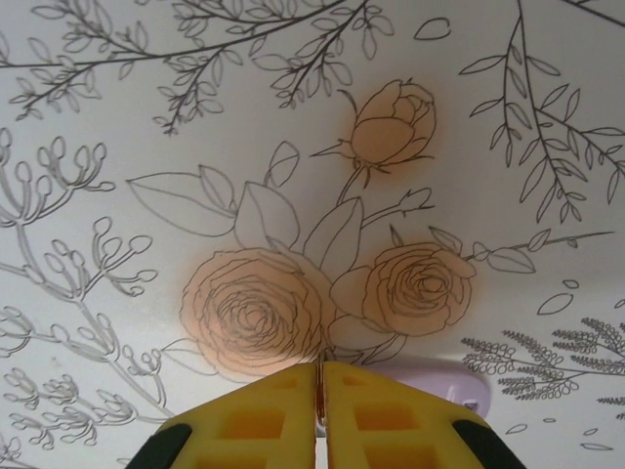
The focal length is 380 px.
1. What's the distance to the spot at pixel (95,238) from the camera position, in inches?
About 3.6 inches from the camera.
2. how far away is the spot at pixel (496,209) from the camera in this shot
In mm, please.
Close to 86 millimeters.
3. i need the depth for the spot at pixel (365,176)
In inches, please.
Close to 3.3 inches.
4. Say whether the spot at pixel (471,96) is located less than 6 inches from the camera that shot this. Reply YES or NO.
YES.
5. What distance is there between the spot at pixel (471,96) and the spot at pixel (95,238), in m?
Looks like 0.092 meters.
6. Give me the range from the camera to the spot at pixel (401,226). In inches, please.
3.5 inches or so.
